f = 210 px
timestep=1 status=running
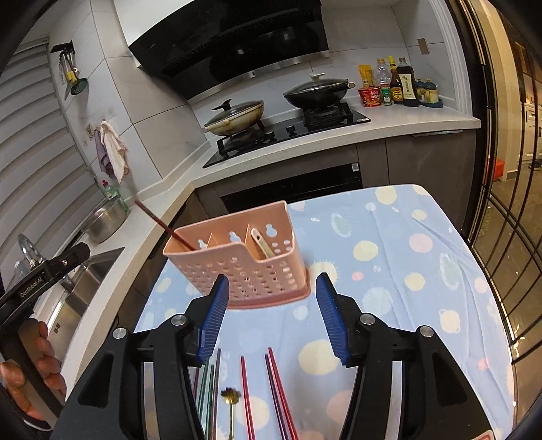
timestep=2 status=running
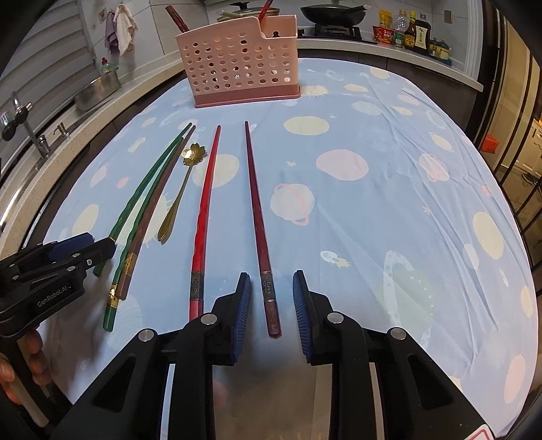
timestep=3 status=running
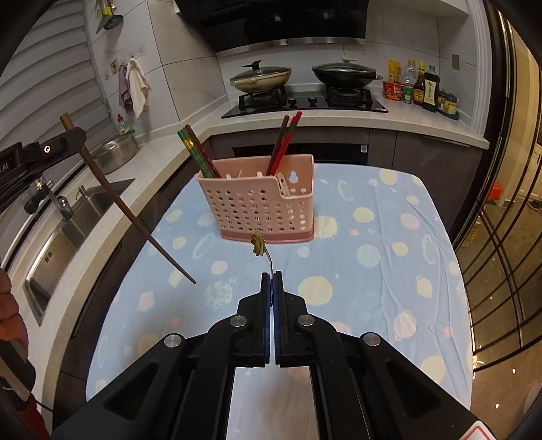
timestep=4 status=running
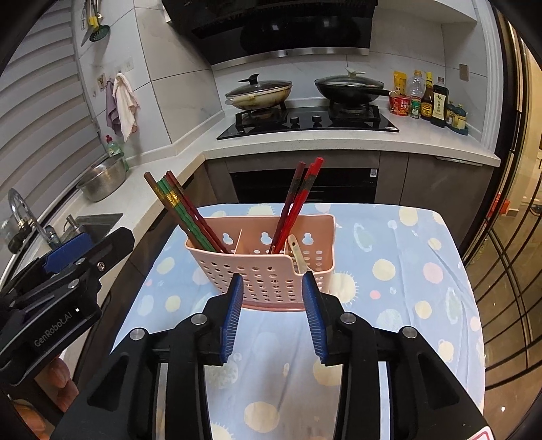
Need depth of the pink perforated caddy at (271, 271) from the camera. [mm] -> 243 mm
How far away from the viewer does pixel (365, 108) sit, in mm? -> 781 mm
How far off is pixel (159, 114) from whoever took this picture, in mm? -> 665 mm
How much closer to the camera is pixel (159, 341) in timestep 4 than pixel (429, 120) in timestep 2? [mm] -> 166 mm
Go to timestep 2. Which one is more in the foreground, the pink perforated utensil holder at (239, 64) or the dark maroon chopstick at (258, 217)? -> The dark maroon chopstick
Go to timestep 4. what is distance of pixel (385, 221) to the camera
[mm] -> 410 mm
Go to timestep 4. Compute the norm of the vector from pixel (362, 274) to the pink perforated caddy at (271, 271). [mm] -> 188 mm
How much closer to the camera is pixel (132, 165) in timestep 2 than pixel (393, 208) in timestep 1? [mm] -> 159 mm
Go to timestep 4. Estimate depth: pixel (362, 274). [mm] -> 338 mm
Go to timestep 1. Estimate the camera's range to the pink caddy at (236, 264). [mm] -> 263 mm
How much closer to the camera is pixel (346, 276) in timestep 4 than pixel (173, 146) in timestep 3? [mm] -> 389 mm
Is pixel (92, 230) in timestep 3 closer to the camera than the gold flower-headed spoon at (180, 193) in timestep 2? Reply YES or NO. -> NO
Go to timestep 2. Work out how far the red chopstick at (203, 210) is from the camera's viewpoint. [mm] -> 163 mm
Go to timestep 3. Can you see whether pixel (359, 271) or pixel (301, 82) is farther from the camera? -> Pixel (301, 82)
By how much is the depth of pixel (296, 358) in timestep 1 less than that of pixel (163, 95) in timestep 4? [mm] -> 411 mm
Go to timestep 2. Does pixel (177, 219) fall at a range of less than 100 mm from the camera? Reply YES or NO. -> NO
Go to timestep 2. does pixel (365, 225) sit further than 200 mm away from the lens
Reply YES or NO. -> NO
